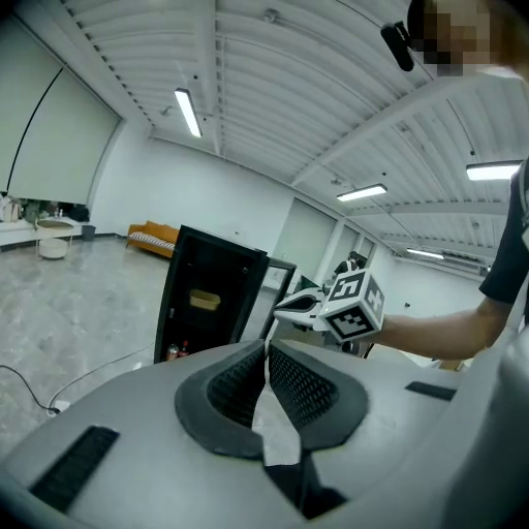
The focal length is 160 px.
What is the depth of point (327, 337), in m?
0.235
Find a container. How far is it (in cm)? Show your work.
Pixel: (206, 301)
Edge pixels: (189, 296), (219, 304)
Span in pixels = sqrt((219 - 189)**2 + (304 - 296)**2) = 31 px
Real span ~ 16.7 cm
Depth = focal length * real span / span in pixels = 160 * 16.7 / 31 = 86.2 cm
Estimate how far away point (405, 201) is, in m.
2.585
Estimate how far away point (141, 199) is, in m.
3.120
